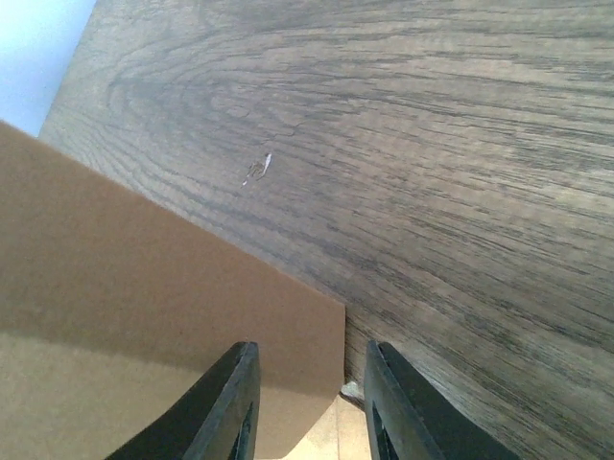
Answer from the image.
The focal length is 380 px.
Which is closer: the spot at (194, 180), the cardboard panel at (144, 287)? The cardboard panel at (144, 287).
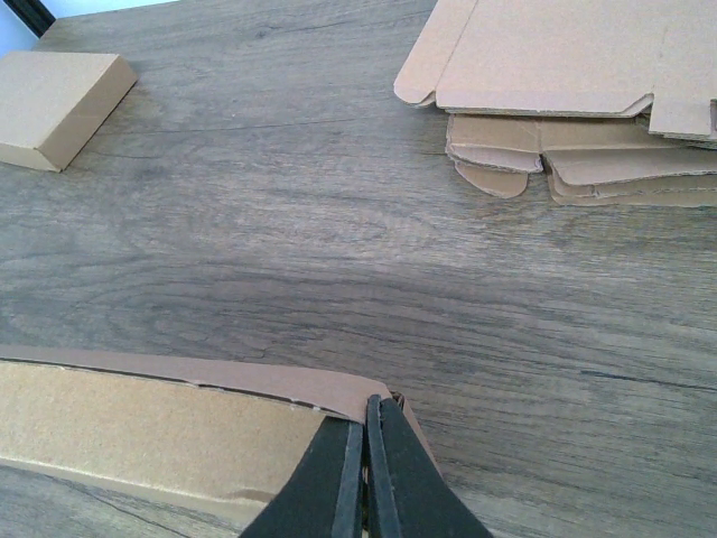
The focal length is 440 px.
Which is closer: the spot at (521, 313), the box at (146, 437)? The box at (146, 437).
